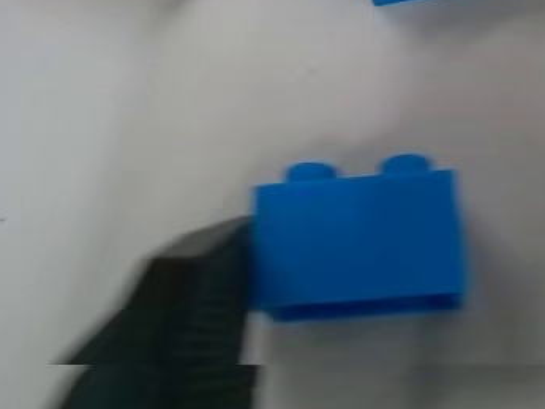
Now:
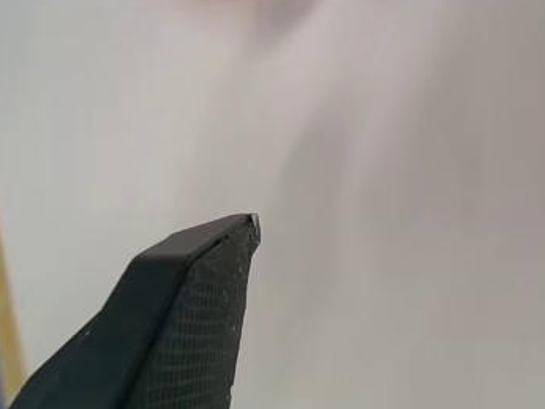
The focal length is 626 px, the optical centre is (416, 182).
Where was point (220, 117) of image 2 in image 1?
[66, 145]
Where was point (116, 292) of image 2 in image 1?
on the gripper
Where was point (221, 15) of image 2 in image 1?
[79, 0]
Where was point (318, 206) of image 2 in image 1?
hidden
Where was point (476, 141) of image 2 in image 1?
hidden
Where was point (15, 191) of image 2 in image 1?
out of view
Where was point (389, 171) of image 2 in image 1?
hidden
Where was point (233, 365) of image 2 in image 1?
on the gripper
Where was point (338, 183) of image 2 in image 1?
hidden
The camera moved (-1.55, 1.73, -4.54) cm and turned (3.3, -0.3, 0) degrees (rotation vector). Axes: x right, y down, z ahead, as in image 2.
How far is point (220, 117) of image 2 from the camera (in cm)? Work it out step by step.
Same point in image 1: (66, 145)
Lens distortion: small
Without the rotation = (66, 145) rotated by (-3.3, 0.3, 0) degrees = (71, 181)
Parallax in x = 71 - 220 = -149 px
Pixels from centre = 71 - 416 = -345 px
Depth = (focal length · move right - pixels from centre · move ahead) / parallax = (626 · (-1.55) - (-345) · (-4.54)) / (-149) = (-970.3 - 1566.3) / (-149) = -2536.6 / (-149) = 17.0 cm
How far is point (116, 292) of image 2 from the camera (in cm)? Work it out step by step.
Same point in image 1: it moves with the camera, so can't triangulate
Estimated depth ≈ 7.0 cm
